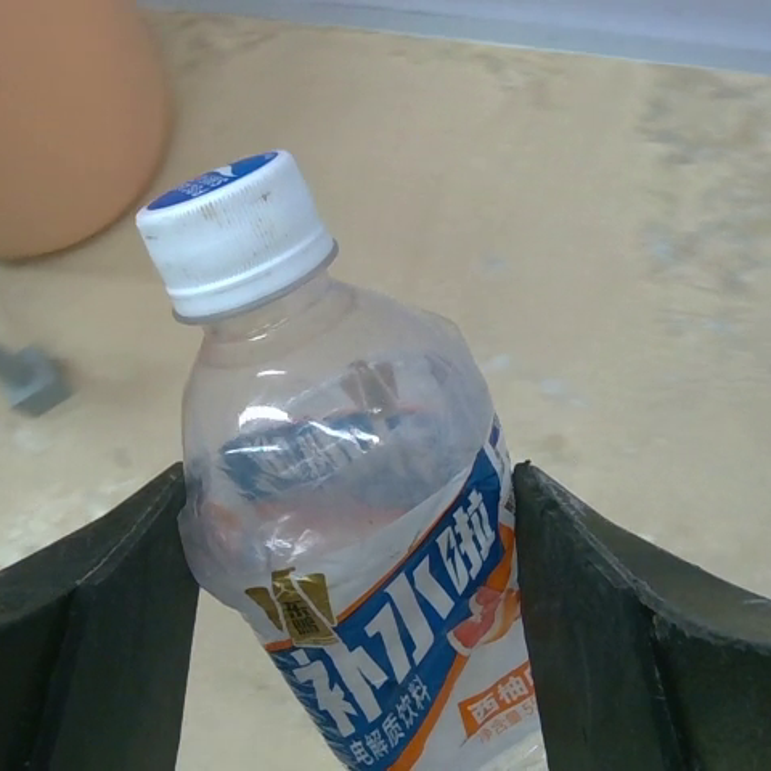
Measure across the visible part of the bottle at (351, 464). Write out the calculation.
Physical size ≈ 5.8 cm
Edge pixels: (187, 487), (504, 443)
Size in pixels = √((504 − 187)² + (487 − 443)²) = 320 px
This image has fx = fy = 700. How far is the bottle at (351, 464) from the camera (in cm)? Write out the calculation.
Distance from the camera = focal length × physical size / size in pixels = 700 × 5.8 / 320 = 12.7 cm
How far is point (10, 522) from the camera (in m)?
0.444
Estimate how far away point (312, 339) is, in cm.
11.9
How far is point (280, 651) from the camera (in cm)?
12.7
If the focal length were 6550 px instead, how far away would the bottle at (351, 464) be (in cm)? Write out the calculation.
Distance from the camera = focal length × physical size / size in pixels = 6550 × 5.8 / 320 = 118.7 cm
